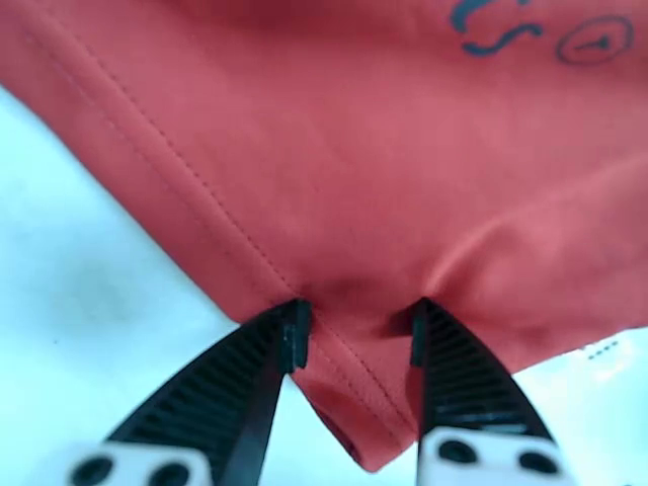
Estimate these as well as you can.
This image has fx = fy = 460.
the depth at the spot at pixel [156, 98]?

About 4 in.

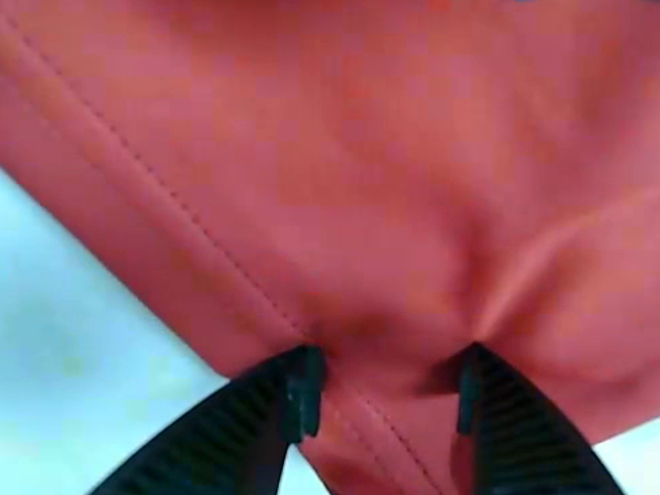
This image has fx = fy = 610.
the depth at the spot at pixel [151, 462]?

About 4 in.

